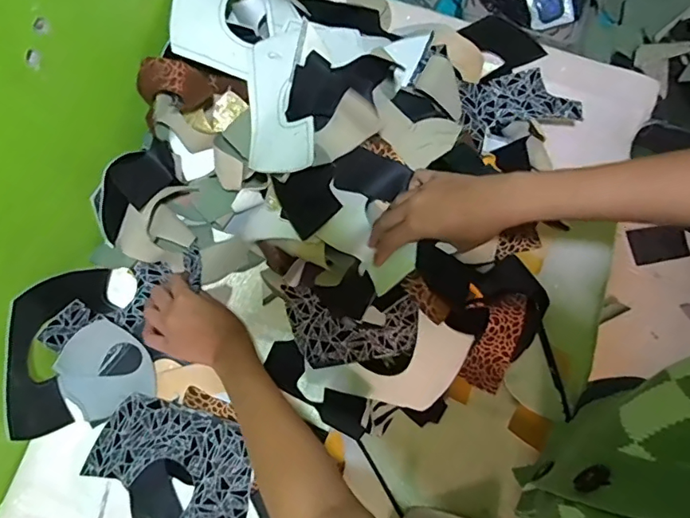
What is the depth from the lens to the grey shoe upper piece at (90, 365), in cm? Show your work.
Opposite edges: (59, 389), (146, 348)
Actual size parallel to the image plane ≈ 11.3 cm
Apparent size = √((146 - 59)² + (389 - 348)²) = 96 px
Focal length ≈ 500 px
Distance = focal length · actual size / apparent size = 500 · 11.3 / 96 = 58.9 cm
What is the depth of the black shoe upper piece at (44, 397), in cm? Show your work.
Opposite edges: (60, 274), (51, 433)
Actual size parallel to the image plane ≈ 17.1 cm
Apparent size = √((60 - 51)² + (433 - 274)²) = 159 px
Distance = focal length · actual size / apparent size = 500 · 17.1 / 159 = 53.8 cm
